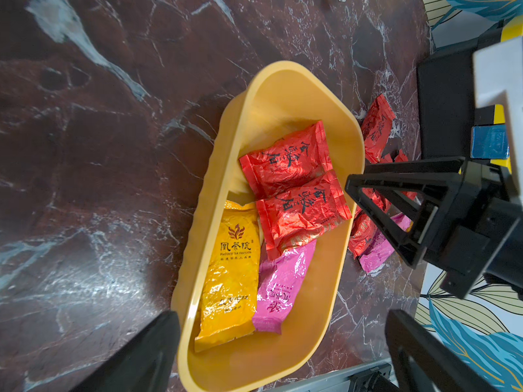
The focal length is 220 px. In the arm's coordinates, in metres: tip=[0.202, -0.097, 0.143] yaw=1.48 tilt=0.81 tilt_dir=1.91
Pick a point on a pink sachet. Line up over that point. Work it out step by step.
Pink sachet: pixel (283, 272)
Where the gripper would land: (194, 253)
Error right in the picture ≈ 0.091 m
Error up in the picture ≈ -0.047 m
Picture right, in the arm's axes = (cos(yaw), sin(yaw)) = (cos(1.48), sin(1.48)) = (0.091, 0.996)
Picture up, in the arm's axes = (-sin(yaw), cos(yaw)) = (-0.996, 0.091)
Move = error right · picture right + error up · picture up = 0.091 · (0.091, 0.996) + (-0.047) · (-0.996, 0.091) = (0.055, 0.086) m
Goal = tip + move = (0.202, -0.097) + (0.055, 0.086) = (0.257, -0.011) m
Distance to move = √(0.055² + 0.086²) = 0.102 m
Lined up already (within 0.02 m)? 0.102 ≥ 0.02, so no
